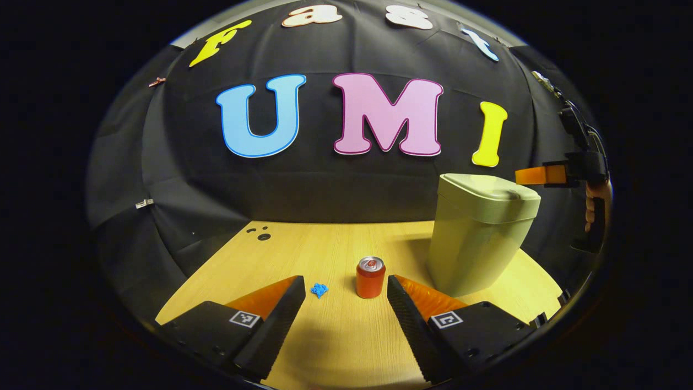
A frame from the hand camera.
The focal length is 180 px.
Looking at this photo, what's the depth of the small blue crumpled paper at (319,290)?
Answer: ~13.6 inches
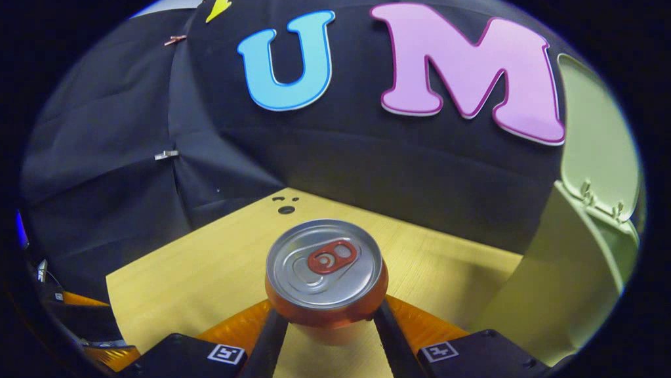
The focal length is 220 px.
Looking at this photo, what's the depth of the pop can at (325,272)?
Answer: ~3.5 inches
